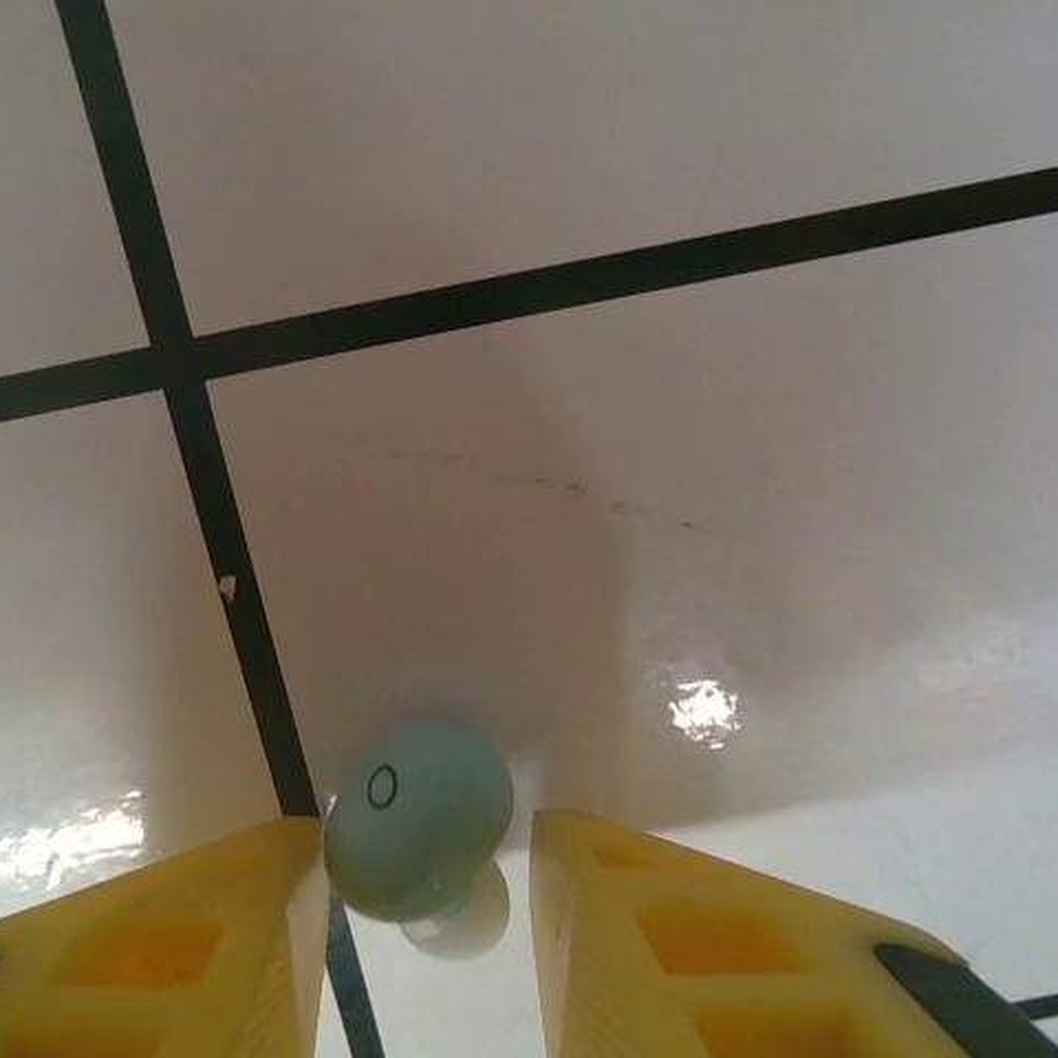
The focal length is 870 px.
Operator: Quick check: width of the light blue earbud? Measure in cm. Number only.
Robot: 1.6
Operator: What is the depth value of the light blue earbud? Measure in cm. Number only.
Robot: 8.3
